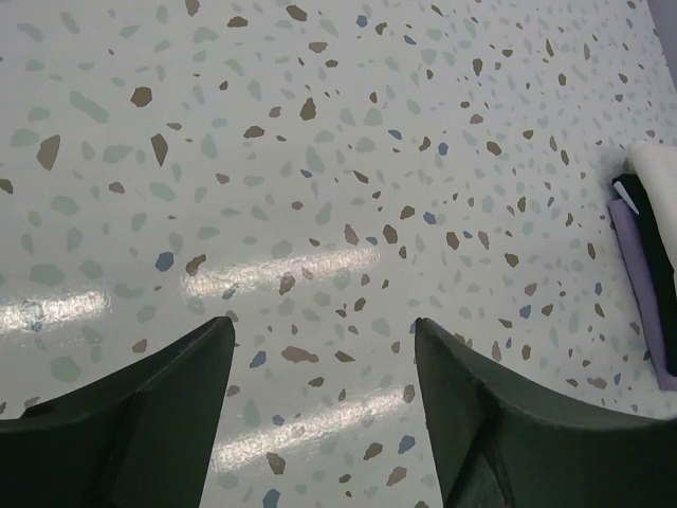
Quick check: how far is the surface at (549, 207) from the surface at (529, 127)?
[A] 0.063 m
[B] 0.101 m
[B] 0.101 m
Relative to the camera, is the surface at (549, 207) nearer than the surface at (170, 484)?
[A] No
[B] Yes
[A] No
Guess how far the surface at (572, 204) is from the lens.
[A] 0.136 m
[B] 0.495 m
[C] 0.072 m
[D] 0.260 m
[B] 0.495 m
